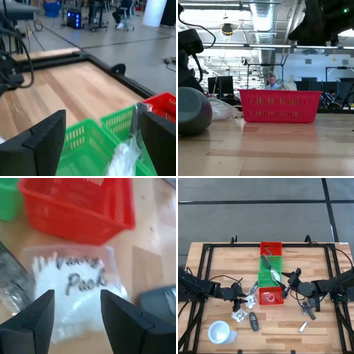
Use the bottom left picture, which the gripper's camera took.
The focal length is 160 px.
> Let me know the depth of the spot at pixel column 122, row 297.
~14.8 centimeters
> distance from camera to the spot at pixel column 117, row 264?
~20.2 centimeters
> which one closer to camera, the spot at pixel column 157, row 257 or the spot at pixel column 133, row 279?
The spot at pixel column 133, row 279
